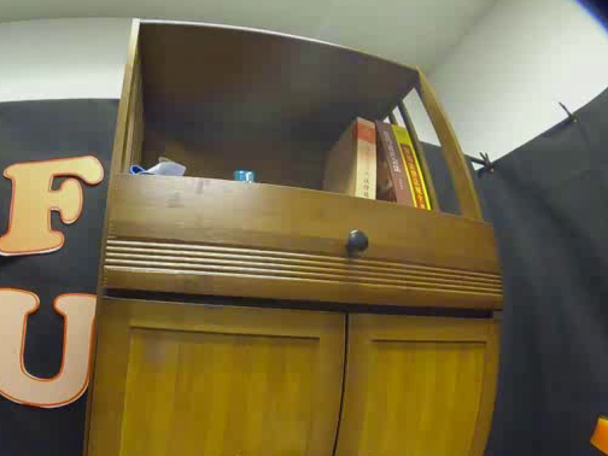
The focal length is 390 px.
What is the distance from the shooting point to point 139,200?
1.360 feet

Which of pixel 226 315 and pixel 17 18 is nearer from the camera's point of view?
pixel 226 315

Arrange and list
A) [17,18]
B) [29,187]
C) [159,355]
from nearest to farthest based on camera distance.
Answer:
[159,355] → [29,187] → [17,18]

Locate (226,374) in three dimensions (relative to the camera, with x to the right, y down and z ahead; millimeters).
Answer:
(-75, 176, 379)

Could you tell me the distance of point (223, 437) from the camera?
0.354 m

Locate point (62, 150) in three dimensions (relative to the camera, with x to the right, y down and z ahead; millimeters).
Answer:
(-686, -296, 972)

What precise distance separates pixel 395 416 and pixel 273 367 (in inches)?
7.71

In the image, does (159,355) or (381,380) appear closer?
(159,355)

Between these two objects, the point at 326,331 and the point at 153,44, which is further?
the point at 153,44

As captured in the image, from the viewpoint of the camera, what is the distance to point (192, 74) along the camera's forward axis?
32.45 inches

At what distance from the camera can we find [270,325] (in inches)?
16.40

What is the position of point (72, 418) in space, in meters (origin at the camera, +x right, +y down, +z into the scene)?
(-0.524, 0.528, 0.699)

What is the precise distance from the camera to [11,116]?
97.8 centimetres

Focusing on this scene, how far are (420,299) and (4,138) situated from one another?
122.3cm

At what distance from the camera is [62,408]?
0.698m

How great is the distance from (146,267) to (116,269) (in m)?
0.033

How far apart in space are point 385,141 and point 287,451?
0.708m

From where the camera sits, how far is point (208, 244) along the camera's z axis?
0.418 metres

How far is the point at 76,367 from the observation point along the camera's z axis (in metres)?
0.737

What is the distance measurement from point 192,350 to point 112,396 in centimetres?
10.2

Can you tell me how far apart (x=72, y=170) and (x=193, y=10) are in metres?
1.638

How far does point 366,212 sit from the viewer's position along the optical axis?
52.3 cm

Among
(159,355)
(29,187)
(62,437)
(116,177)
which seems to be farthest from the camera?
(29,187)
